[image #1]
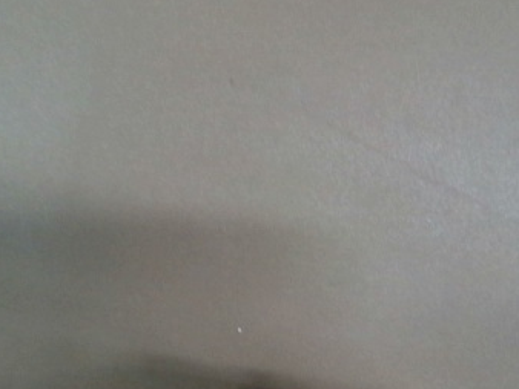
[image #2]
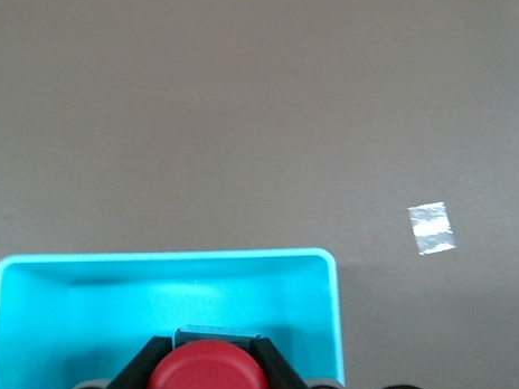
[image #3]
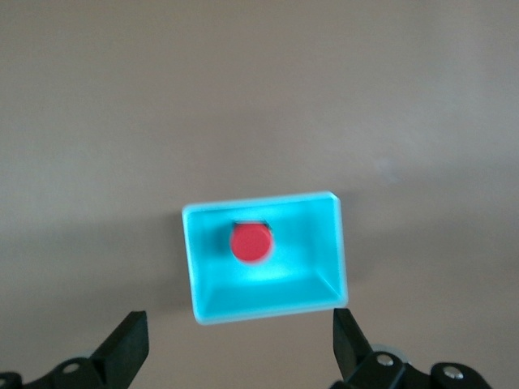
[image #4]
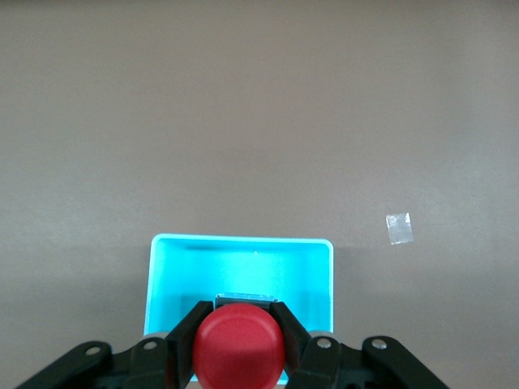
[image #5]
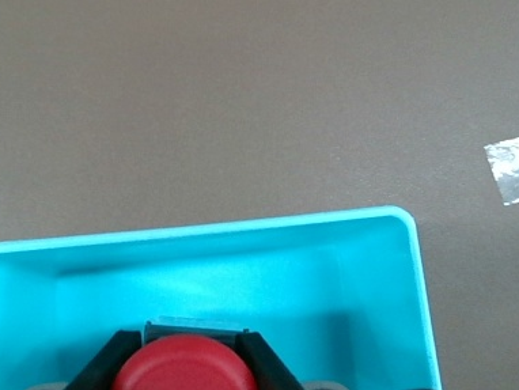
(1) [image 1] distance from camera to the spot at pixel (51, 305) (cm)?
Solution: 20.1 centimeters
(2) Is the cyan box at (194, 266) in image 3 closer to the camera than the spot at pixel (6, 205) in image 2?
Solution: No
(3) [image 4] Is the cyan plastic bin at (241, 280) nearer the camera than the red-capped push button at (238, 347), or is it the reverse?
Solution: The red-capped push button
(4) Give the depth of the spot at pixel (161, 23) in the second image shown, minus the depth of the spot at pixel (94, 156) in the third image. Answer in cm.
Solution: -6.5 centimeters
